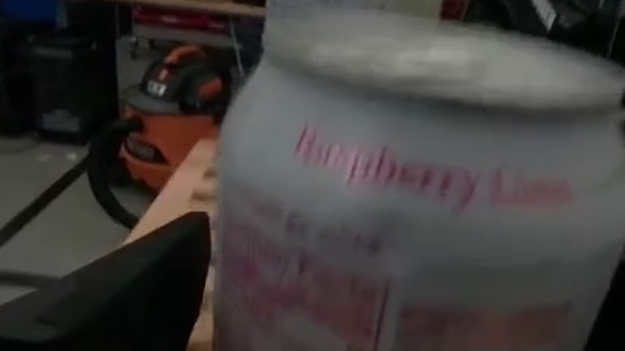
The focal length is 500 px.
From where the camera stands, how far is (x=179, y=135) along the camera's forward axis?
2.06 meters

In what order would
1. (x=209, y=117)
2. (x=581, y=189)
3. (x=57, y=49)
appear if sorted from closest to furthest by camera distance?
1. (x=581, y=189)
2. (x=209, y=117)
3. (x=57, y=49)

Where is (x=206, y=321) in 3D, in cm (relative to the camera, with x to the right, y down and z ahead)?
(-3.9, 5.3, 18.7)

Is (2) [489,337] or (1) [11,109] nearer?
(2) [489,337]

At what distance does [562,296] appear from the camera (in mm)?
60

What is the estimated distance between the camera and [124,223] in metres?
1.89

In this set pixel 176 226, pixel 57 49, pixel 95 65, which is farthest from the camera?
pixel 95 65

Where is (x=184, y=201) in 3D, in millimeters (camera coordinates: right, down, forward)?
(-67, 14, 267)

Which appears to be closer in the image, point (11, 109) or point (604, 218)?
point (604, 218)

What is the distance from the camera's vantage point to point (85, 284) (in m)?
0.07

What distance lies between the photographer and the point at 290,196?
0.06 m

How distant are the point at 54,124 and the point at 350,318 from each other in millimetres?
2849

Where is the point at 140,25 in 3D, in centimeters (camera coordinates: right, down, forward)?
(-123.9, -108.5, 360.9)

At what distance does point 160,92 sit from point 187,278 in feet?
6.82

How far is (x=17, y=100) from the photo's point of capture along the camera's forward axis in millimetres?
2518

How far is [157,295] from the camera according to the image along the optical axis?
3.17 inches

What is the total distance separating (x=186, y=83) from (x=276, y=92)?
2083 mm

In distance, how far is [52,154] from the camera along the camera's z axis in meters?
2.48

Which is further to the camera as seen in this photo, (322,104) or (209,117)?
(209,117)

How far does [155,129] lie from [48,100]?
84.4 cm

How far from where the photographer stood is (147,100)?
2.06 m

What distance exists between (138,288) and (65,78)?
2.68 metres
